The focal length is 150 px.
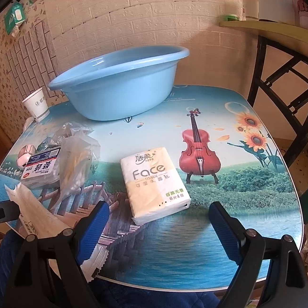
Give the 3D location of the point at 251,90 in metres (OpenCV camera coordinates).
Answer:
(0.451, -0.305, 0.519)

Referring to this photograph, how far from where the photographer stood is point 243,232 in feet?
0.209

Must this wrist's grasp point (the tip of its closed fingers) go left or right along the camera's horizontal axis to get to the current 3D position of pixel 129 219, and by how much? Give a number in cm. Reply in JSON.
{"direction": "left", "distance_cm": 2.7}

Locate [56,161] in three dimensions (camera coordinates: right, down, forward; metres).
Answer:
(-0.119, 0.007, 0.147)

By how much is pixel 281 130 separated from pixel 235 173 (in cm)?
102.6

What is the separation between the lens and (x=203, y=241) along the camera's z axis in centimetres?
9.8

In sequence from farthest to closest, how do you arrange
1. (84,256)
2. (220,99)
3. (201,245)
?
1. (220,99)
2. (201,245)
3. (84,256)

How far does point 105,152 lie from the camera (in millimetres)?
182

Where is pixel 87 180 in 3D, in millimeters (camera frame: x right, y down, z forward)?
(-76, 30, 153)

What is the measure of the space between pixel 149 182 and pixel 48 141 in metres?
0.235

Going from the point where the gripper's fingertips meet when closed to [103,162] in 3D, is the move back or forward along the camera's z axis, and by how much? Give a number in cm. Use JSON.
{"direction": "forward", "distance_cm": 4.3}

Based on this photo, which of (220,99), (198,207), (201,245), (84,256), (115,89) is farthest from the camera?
(220,99)

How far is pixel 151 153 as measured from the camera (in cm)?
14.1

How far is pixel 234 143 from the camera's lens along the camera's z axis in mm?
167

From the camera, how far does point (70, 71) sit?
0.246m

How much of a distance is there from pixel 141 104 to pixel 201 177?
0.134 meters

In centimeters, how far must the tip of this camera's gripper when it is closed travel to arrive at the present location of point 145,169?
3.4

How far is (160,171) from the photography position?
0.123 meters

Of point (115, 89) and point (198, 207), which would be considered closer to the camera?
point (198, 207)

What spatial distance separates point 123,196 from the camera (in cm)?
13.6

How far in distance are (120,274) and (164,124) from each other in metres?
0.190

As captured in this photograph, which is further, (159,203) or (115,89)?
(115,89)

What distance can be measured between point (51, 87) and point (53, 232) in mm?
181

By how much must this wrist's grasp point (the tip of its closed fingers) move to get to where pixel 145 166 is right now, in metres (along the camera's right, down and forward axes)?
(-0.012, -0.034, 0.003)

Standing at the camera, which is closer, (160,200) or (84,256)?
(84,256)

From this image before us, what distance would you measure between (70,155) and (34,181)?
2.48 inches

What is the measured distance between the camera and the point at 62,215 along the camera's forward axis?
0.125 m
